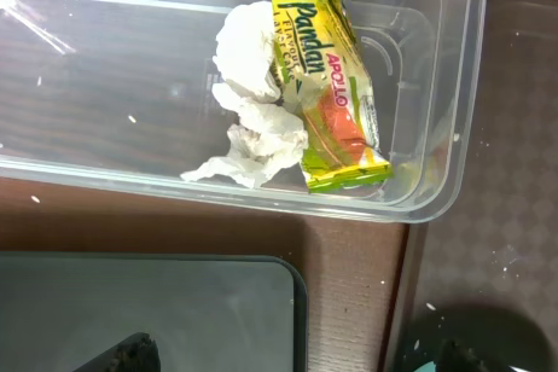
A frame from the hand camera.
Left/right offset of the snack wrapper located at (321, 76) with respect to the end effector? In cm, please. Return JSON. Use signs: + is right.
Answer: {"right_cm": 1.6}
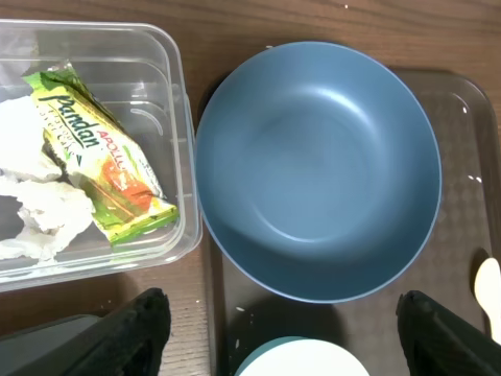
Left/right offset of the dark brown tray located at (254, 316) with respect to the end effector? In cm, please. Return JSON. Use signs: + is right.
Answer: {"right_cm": -2.4}
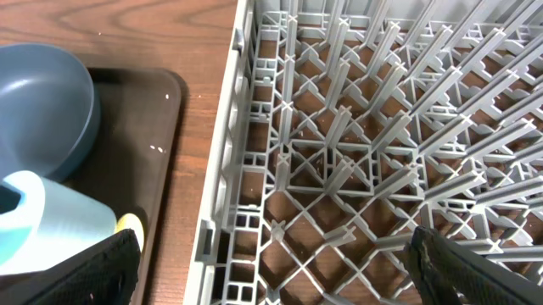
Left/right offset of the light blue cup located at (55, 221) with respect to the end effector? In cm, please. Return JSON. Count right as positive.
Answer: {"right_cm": -16.9}
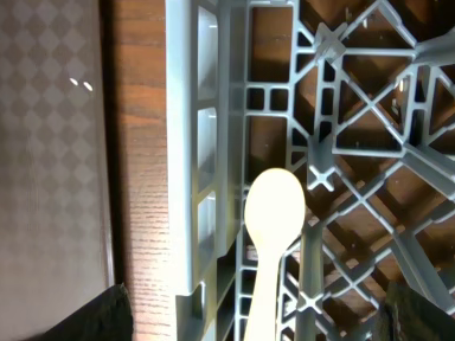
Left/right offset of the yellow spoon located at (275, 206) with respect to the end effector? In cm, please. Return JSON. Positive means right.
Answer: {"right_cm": 1.3}
